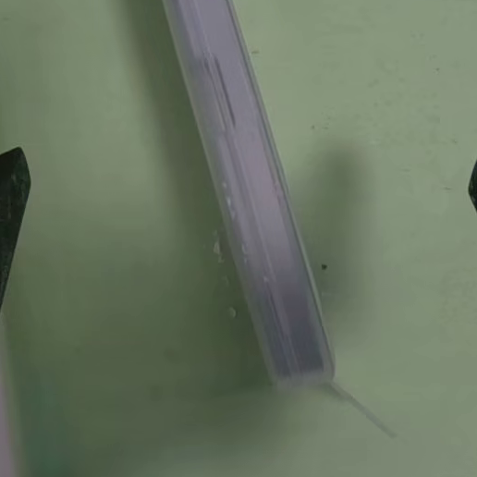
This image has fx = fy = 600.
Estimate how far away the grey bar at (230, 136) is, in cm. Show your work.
True span ≈ 1.5 cm
Opposite edges: (204, 144), (268, 126)
Span in pixels = sqrt((268 - 204)^2 + (144 - 126)^2) = 66 px
Distance from the camera = focal length * true span / span in pixels = 600 * 1.5 / 66 = 13.6 cm
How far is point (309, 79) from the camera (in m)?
0.17
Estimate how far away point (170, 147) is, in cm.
17.0
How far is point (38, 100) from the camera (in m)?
0.17
